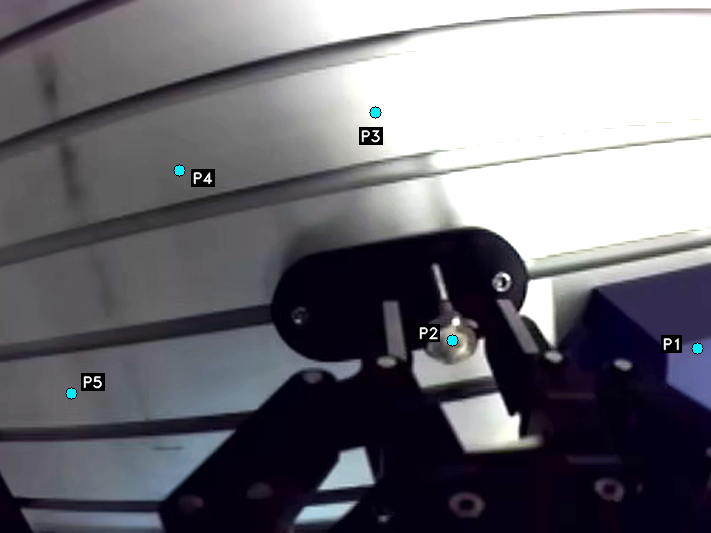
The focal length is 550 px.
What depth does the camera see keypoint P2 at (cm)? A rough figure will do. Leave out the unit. 17
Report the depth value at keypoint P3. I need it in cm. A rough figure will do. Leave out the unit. 21
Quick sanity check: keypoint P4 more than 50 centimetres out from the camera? no
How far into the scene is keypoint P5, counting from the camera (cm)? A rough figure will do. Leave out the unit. 25
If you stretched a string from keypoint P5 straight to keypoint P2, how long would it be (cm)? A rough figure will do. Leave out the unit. 19
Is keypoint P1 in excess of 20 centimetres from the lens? no
